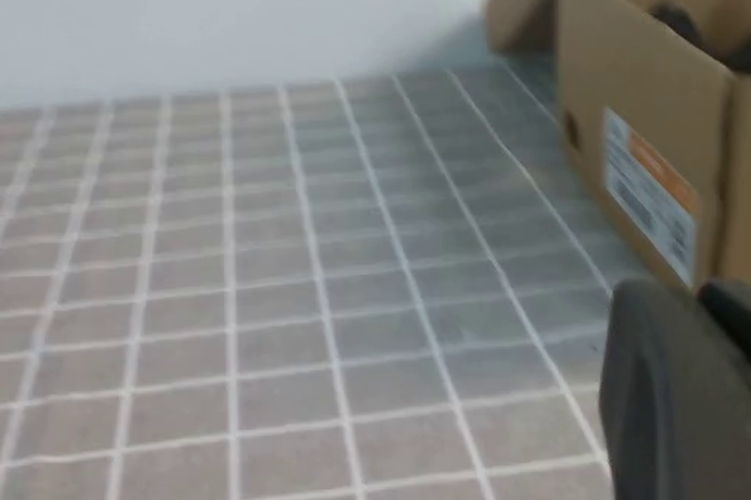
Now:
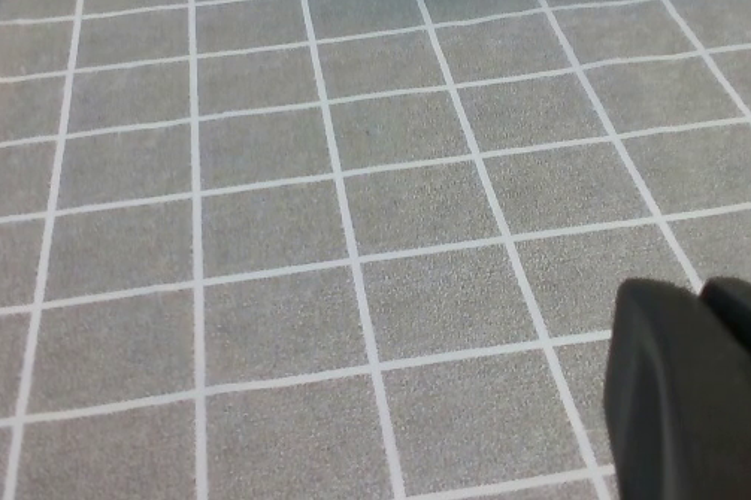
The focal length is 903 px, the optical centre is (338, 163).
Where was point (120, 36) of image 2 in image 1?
[166, 411]
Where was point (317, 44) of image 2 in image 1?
[351, 421]
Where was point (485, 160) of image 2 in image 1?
out of view
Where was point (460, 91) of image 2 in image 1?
[490, 479]
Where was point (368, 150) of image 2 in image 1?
out of view
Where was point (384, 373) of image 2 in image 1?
out of view
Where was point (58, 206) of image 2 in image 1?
out of view
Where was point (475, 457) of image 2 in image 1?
out of view
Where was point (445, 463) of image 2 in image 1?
out of view
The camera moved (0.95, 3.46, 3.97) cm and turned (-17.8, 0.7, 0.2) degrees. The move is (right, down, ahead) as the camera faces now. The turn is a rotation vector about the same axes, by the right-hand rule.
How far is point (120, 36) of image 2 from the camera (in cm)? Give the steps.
Match in image 1: (166, 411)
Lens distortion: small
Corrected for the turn = (166, 411) rotated by (17.8, -0.7, -0.2) degrees = (161, 125)
Parallax in y = 125 − 36 = 89 px
Pixels from centre = 125 − 163 = -38 px
Depth = (focal length × move down − pixels from centre × move ahead) / parallax = (903 × 3.46 − (-38) × 3.97) / 89 = (3124.38 − (-150.86)) / 89 = 3275.24 / 89 = 36.8 cm
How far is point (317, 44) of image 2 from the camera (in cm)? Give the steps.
Match in image 1: (351, 421)
Lens distortion: small
Corrected for the turn = (351, 421) rotated by (17.8, -0.7, -0.2) degrees = (340, 134)
Parallax in y = 134 − 44 = 90 px
Pixels from centre = 134 − 163 = -29 px
Depth = (focal length × move down − pixels from centre × move ahead) / parallax = (903 × 3.46 − (-29) × 3.97) / 90 = (3124.38 − (-115.13)) / 90 = 3239.51 / 90 = 36.0 cm
